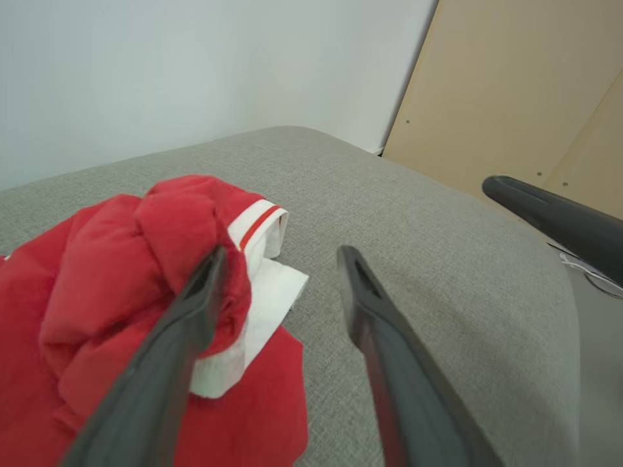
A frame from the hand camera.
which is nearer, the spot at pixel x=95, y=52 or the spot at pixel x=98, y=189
spot at pixel x=98, y=189
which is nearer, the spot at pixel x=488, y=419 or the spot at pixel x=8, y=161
spot at pixel x=488, y=419
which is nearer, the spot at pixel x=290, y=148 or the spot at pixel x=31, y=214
spot at pixel x=31, y=214
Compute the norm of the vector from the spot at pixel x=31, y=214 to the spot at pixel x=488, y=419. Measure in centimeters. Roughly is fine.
34
